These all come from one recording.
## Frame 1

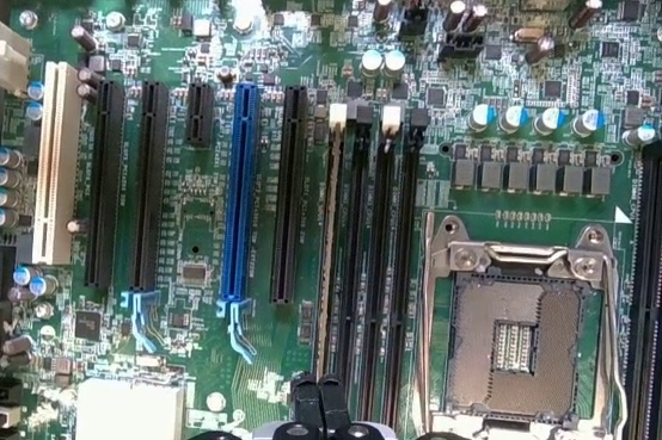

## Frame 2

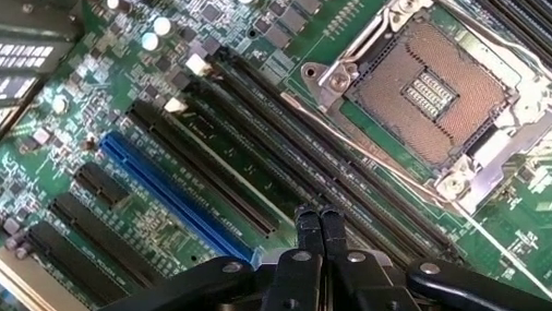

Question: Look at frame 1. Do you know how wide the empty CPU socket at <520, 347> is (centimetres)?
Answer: 4.8 cm

